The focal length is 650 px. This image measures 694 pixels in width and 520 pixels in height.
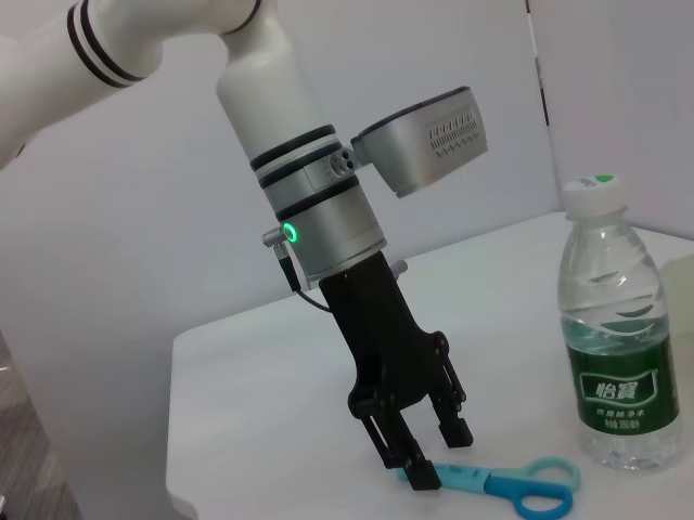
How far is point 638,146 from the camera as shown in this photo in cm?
79.7

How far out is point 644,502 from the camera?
15.03 inches

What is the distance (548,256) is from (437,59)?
1.034 feet

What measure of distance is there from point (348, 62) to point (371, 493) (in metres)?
0.614

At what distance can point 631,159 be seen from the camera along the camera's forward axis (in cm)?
81.7

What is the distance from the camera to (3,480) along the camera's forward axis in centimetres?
218.1

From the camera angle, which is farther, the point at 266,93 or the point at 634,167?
the point at 634,167

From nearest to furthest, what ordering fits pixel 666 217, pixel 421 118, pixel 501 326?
1. pixel 421 118
2. pixel 501 326
3. pixel 666 217

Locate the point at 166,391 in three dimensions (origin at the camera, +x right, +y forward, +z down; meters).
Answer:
(-0.271, 0.954, 0.189)

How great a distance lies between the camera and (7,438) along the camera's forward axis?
250.9 centimetres

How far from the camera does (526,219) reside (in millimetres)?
1009

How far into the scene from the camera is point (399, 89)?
0.916 m

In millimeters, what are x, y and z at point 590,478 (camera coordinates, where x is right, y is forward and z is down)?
(147, 413, 136)

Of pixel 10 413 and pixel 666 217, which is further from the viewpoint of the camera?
pixel 10 413

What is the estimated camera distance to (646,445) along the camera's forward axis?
397 mm

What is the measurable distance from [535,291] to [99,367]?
60.2 cm

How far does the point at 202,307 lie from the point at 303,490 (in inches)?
19.79

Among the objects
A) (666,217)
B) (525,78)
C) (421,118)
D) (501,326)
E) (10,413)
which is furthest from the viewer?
(10,413)

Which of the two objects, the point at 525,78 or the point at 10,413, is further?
the point at 10,413

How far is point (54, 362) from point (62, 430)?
4.11 inches

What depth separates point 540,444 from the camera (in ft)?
1.505

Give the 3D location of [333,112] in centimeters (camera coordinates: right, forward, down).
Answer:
(-2.8, 90.5, -20.5)

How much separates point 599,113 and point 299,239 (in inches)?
23.24
